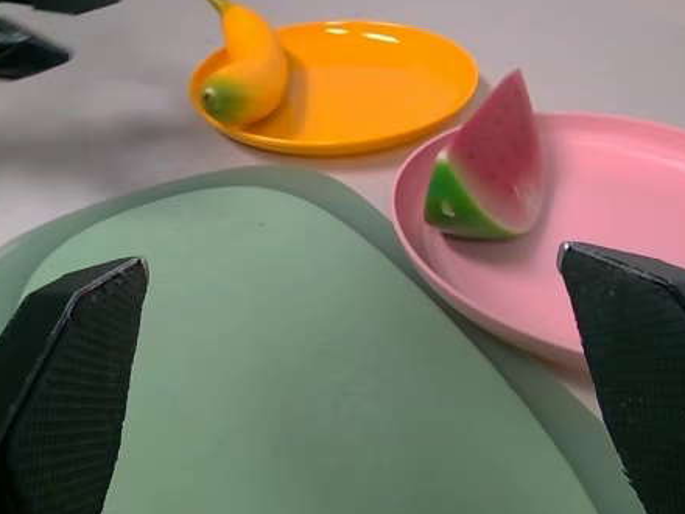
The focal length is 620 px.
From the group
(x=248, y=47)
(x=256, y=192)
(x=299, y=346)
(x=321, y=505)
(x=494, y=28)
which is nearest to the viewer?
(x=321, y=505)

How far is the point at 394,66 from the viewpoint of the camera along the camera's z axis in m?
0.44

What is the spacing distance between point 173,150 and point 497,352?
235 mm

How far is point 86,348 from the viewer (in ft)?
0.25

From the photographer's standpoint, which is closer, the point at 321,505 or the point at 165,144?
the point at 321,505

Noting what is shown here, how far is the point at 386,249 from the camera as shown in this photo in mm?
289

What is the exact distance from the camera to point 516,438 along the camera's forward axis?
0.21 meters

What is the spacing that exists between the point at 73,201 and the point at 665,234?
0.985ft

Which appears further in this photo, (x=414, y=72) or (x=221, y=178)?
(x=414, y=72)

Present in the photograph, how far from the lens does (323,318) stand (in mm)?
256

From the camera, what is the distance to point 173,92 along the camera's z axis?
440 mm

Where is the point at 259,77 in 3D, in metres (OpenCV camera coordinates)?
(-0.051, -0.110, 0.371)

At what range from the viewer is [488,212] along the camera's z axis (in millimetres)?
254

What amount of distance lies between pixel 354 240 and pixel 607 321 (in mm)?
204

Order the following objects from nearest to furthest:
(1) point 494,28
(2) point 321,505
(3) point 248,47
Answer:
(2) point 321,505
(3) point 248,47
(1) point 494,28

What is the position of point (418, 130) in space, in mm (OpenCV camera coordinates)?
(43, -73, 354)

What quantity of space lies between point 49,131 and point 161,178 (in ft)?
0.38

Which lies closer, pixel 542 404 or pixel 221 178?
pixel 542 404

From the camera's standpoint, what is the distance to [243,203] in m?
0.32

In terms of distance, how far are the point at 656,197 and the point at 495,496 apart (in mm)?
181

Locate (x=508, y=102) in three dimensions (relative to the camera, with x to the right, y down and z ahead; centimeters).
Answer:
(7.9, -7.4, 29.8)

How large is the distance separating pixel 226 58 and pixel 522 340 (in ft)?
1.02

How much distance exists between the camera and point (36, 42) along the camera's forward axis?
0.26 metres
